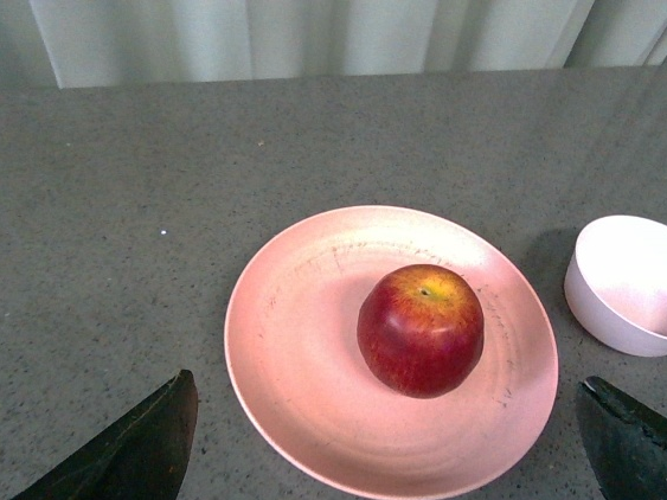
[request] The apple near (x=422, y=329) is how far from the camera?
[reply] 10.5 in
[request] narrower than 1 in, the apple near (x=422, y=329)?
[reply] No
